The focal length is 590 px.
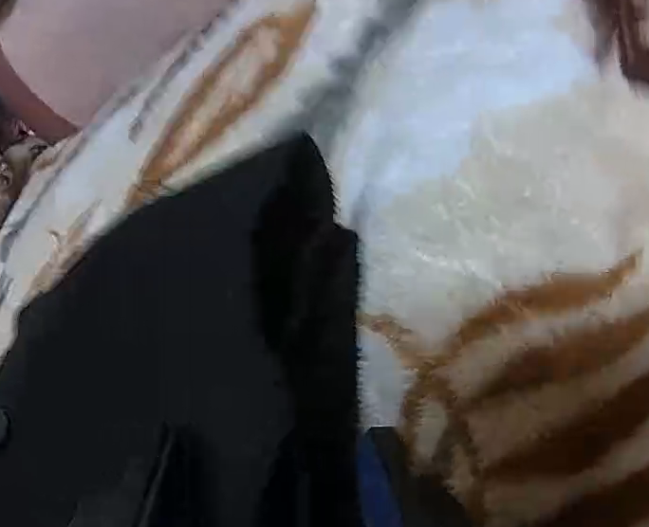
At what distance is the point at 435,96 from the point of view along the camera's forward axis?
180mm

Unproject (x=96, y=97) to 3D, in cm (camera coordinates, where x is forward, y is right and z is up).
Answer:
(62.1, -25.9, 19.6)

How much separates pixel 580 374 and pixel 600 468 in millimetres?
20

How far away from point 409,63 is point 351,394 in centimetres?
12.8

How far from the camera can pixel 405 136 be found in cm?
17.7

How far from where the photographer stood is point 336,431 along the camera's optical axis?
0.121m

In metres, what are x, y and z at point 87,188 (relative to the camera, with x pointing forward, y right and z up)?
(0.426, -0.182, 0.060)

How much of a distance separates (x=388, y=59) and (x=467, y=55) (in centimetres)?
4.2

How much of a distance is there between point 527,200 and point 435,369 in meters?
0.048

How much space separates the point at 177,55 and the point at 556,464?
0.465 m

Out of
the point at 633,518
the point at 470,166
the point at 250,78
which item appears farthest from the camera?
the point at 250,78

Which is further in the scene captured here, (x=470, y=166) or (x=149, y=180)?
(x=149, y=180)

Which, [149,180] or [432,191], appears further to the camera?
[149,180]

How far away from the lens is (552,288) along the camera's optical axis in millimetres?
122

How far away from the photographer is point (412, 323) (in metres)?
0.125

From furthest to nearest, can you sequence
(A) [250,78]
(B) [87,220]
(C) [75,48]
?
1. (C) [75,48]
2. (B) [87,220]
3. (A) [250,78]

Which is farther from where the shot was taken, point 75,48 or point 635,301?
point 75,48

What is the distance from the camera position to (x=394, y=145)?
179 mm

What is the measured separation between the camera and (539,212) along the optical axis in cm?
13.3

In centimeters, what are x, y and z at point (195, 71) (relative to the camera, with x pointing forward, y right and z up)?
(40.5, -9.2, 14.1)

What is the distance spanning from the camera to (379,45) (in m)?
0.233

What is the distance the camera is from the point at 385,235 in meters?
0.150

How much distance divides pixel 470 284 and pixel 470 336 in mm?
12
